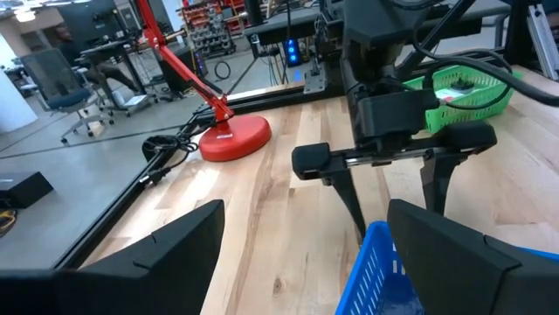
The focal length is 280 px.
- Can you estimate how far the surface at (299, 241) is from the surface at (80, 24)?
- About 4.49 m apart.
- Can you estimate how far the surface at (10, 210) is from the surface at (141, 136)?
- About 1.37 m apart.
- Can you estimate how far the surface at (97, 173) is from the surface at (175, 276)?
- About 3.27 m apart.
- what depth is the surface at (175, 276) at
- Maybe 0.07 m.
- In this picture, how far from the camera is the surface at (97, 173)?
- Estimated at 2.79 m.
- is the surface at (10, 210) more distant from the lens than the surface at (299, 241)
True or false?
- true
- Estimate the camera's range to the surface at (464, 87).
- 0.48 m or so.
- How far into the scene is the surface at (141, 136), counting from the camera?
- It's about 3.39 m away.
